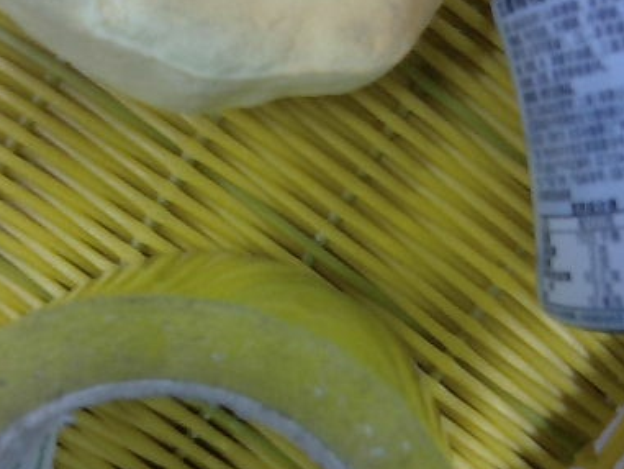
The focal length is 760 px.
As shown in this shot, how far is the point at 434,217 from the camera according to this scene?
0.169m

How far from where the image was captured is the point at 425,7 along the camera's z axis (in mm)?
142

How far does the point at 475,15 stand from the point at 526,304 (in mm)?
63

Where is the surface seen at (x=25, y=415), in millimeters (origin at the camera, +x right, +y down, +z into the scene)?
(-47, 30, 123)

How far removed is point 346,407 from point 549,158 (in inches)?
2.18

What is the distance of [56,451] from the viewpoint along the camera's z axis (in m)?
0.176

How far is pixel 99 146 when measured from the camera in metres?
0.169

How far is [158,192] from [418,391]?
2.82 inches

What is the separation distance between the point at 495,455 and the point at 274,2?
0.367 feet

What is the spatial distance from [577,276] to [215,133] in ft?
0.268

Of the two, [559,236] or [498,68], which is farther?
[498,68]

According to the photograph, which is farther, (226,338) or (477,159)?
(477,159)

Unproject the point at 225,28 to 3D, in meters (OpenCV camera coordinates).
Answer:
(-0.015, -0.034, 0.130)

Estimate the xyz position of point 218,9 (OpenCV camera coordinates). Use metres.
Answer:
(-0.016, -0.038, 0.130)

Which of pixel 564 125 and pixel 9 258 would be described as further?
pixel 9 258

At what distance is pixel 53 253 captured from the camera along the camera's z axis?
0.172 m

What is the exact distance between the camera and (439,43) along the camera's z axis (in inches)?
6.46

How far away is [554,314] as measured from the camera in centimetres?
13.7

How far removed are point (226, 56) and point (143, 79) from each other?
0.015 metres

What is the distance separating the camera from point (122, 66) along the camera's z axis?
0.131m

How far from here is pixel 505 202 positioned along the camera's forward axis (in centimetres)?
16.8
